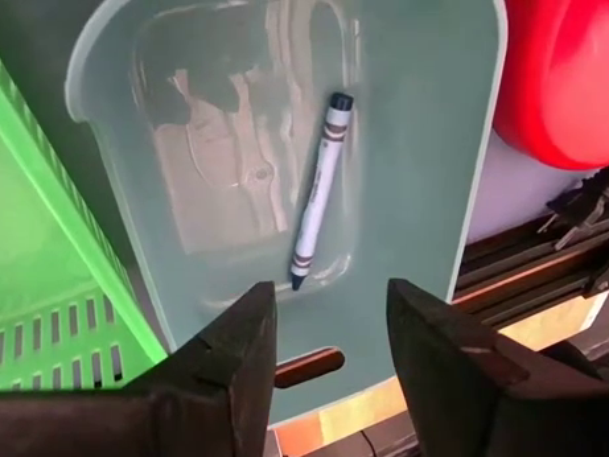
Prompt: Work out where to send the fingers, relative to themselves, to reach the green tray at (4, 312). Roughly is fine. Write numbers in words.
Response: Left: twelve centimetres, down: three centimetres and forward: five centimetres.

